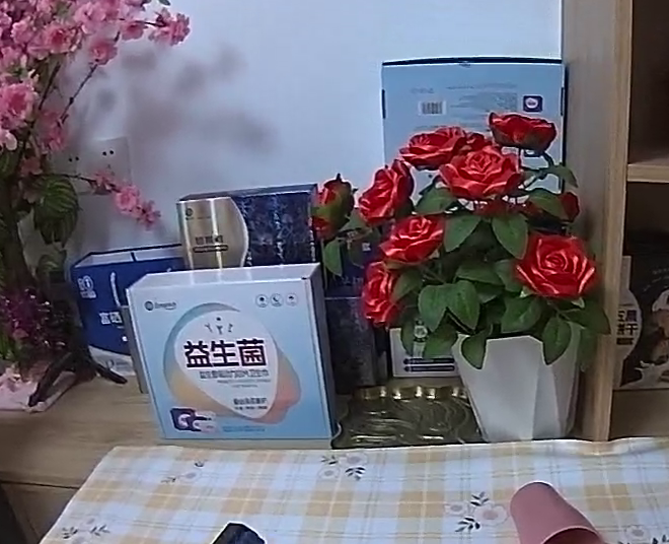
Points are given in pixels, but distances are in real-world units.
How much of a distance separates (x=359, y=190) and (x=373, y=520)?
57.0cm

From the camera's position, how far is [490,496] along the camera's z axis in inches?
25.35

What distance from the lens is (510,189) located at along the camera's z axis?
0.569m

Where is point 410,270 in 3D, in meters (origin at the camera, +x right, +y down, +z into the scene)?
(0.080, -0.002, 0.660)

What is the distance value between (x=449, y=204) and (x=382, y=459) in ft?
1.088

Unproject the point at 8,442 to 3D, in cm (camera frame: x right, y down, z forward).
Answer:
(-58.9, 26.3, 95.8)

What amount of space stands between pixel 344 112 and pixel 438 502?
2.107 ft

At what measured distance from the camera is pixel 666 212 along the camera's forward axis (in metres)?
0.923

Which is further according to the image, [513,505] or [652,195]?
[652,195]

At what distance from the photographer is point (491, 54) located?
0.940 metres

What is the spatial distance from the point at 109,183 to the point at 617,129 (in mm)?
819

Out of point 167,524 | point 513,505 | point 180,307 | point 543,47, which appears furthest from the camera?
point 543,47

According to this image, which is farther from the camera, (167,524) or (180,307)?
(180,307)

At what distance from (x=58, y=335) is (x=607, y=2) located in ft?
3.435

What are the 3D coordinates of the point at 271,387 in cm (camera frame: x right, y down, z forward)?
(-9.0, 15.4, 85.1)

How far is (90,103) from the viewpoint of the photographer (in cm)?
110.5

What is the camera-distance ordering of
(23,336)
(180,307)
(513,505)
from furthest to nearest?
(23,336)
(180,307)
(513,505)

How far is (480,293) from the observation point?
2.006 ft

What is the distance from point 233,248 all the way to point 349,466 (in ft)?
1.203

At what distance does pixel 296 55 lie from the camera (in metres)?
1.008

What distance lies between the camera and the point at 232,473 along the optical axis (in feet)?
2.489

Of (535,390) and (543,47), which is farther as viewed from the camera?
(543,47)

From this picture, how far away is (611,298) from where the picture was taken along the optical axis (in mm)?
634
